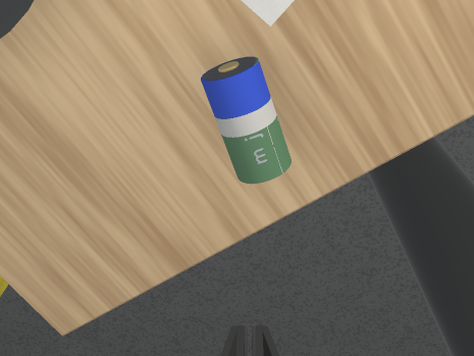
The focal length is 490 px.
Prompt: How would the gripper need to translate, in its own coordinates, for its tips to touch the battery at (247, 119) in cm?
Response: Estimate: 0.0 centimeters to the left, 1.5 centimeters up and 10.3 centimeters forward.

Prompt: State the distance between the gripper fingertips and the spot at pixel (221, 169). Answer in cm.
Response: Distance is 13.2 centimeters.

